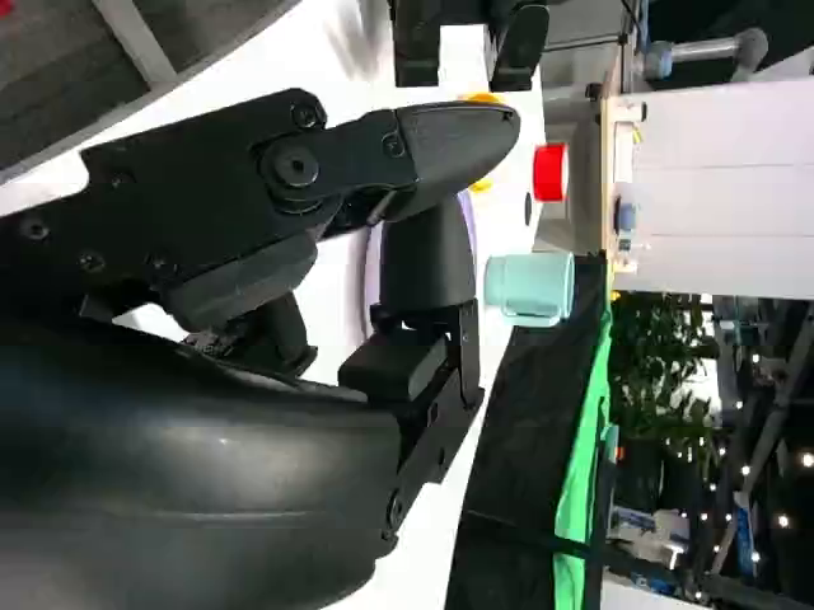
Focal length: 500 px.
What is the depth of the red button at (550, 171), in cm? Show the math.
Physical size ~ 9.6 cm
Opposite edges: (550, 144), (550, 202)
Size in pixels = 202 - 144 = 58 px
Distance from the camera = focal length * physical size / size in pixels = 500 * 9.6 / 58 = 82.8 cm
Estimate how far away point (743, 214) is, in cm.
211.0
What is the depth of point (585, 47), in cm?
198.8
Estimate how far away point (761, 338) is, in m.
4.491
